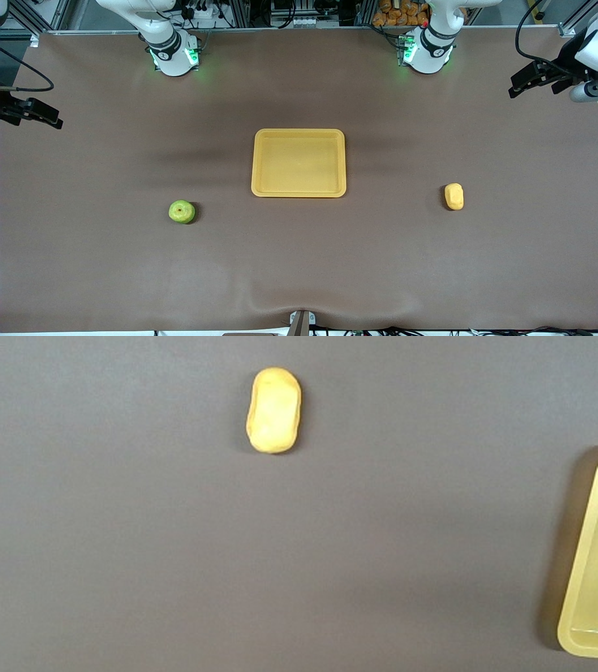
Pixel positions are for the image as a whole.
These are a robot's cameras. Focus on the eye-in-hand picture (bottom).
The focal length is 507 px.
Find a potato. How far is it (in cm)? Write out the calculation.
Location: (272, 409)
Edge pixels: (268, 453), (282, 368)
Span in pixels = √((282 - 268)² + (453 - 368)²) = 86 px
Actual span ≈ 9.3 cm
Depth = focal length × actual span / span in pixels = 507 × 9.3 / 86 = 54.8 cm
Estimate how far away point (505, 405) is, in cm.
58.6
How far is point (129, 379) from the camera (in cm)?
59.6
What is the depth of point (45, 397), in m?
0.604
